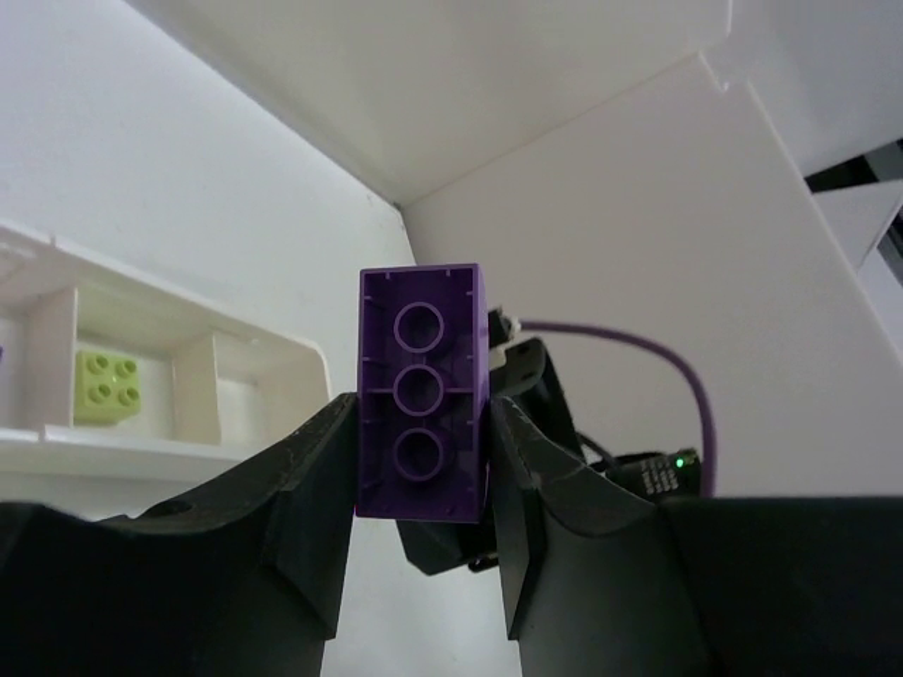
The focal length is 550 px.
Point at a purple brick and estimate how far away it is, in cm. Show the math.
Location: (425, 320)
Endpoints: (422, 519), (424, 266)
Size in pixels = √((424 - 422)² + (519 - 266)²) = 253 px
Real size ≈ 6.3 cm
Depth = focal length × real size / size in pixels = 550 × 6.3 / 253 = 13.7 cm
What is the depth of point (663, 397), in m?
0.744
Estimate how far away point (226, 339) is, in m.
0.359
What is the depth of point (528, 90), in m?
0.758
